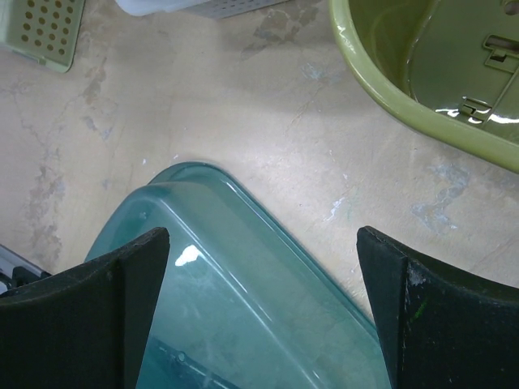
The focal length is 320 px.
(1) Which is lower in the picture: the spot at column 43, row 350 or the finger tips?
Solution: the spot at column 43, row 350
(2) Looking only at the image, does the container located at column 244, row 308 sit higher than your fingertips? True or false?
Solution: false
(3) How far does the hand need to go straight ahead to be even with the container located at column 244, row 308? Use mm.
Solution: 14
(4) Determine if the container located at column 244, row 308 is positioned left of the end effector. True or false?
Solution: true
